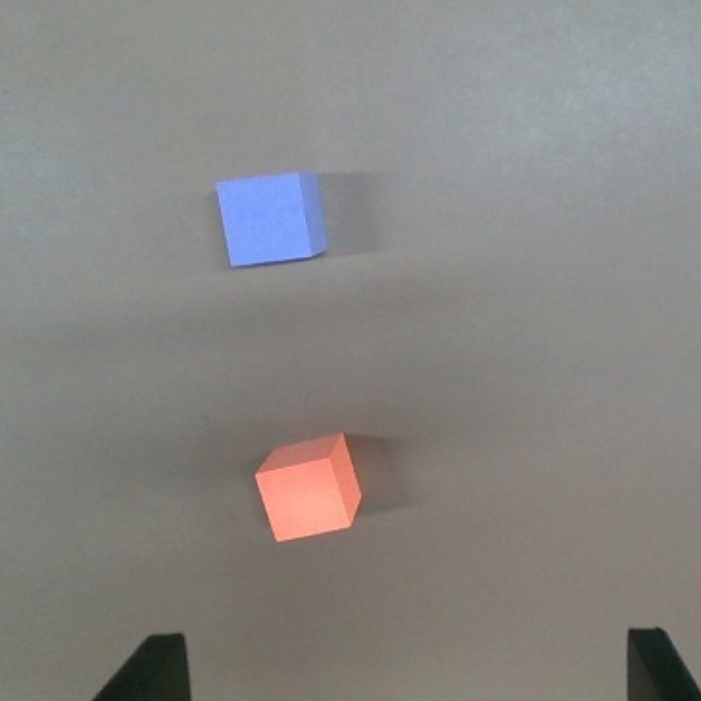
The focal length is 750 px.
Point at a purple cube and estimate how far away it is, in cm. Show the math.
Pixel: (265, 219)
Edges: (267, 175), (277, 261)
Span in pixels = √((277 − 267)² + (261 − 175)²) = 87 px
True span ≈ 6.0 cm
Depth = focal length × true span / span in pixels = 750 × 6.0 / 87 = 51.7 cm
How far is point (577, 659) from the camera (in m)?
0.684
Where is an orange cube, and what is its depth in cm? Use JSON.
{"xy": [310, 488], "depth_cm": 58.2}
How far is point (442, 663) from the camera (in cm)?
68.9
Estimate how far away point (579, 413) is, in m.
0.622
